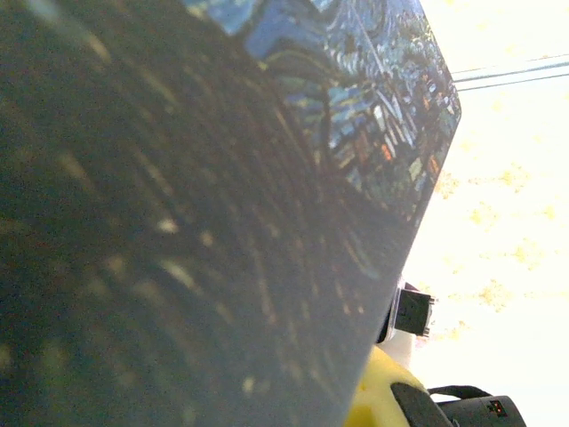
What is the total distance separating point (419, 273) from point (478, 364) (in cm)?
17.9

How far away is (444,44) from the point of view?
1.958 feet

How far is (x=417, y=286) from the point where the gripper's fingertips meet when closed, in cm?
62.0

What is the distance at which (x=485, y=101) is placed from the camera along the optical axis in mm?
679

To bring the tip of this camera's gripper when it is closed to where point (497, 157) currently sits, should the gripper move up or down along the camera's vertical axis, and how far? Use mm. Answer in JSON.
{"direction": "up", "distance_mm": 143}

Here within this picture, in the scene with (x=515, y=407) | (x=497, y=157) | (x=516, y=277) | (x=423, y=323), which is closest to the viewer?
(x=423, y=323)

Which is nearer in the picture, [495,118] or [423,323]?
[423,323]

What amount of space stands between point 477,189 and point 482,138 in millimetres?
103

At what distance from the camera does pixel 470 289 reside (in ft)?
2.06

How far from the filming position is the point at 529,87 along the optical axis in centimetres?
66.4

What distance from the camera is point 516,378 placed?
58.6cm

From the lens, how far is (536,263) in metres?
0.61

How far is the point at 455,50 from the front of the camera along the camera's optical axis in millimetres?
610

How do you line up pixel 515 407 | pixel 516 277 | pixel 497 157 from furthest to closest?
pixel 497 157, pixel 516 277, pixel 515 407

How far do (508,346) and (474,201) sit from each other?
0.853ft

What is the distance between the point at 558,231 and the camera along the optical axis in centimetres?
61.2

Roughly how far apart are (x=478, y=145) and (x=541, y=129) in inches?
4.40

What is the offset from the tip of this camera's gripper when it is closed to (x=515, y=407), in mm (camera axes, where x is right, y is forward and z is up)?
(146, 123, -86)

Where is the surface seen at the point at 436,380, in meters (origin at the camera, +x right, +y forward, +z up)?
(0.277, 0.612, -0.293)

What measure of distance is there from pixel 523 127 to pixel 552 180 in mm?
111

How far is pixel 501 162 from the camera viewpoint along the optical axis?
655 mm

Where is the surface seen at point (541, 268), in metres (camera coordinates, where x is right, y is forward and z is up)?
(0.459, 0.607, -0.094)

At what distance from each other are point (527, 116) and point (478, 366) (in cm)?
47.1

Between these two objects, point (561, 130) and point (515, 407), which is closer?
point (515, 407)

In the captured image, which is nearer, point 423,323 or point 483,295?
point 423,323

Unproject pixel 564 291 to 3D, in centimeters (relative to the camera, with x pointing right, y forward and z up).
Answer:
(48.6, 59.3, -13.2)
